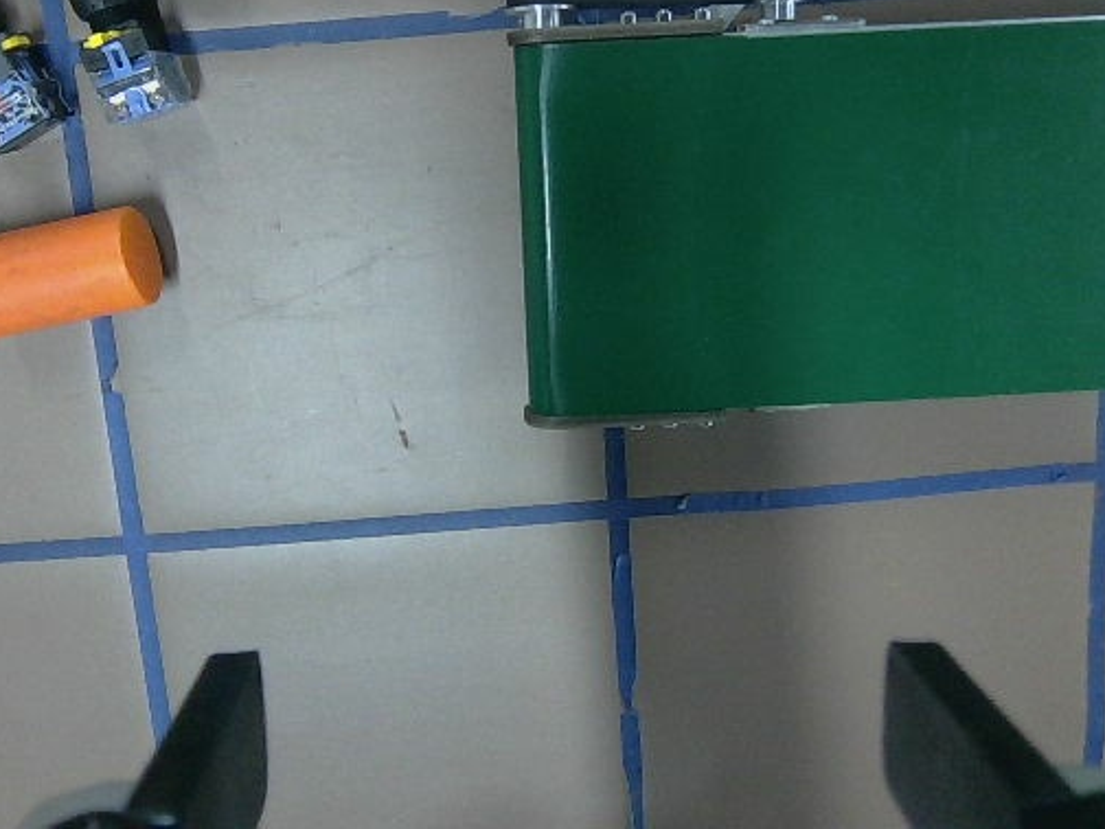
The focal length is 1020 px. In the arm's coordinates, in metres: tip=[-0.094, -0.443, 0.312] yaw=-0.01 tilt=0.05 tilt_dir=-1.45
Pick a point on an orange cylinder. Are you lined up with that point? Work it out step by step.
Orange cylinder: at (82, 268)
Spot straight below the gripper: (511, 313)
Gap right in the image ≈ -0.184 m
Gap up in the image ≈ 0.032 m
Image right, in the arm's axes = (cos(yaw), sin(yaw)) = (cos(-0.01), sin(-0.01)) = (1.000, -0.010)
Image up, in the arm's axes = (-sin(yaw), cos(yaw)) = (0.010, 1.000)
Move = gap right * image right + gap up * image up = -0.184 * (1.000, -0.010) + 0.032 * (0.010, 1.000) = (-0.184, 0.034) m
New position = tip + move = (-0.094, -0.443) + (-0.184, 0.034) = (-0.278, -0.409) m
Length of the move = sqrt((-0.184)^2 + 0.034^2) = 0.187 m
Lined up (within 0.02 m)? 0.187 >= 0.02, so no
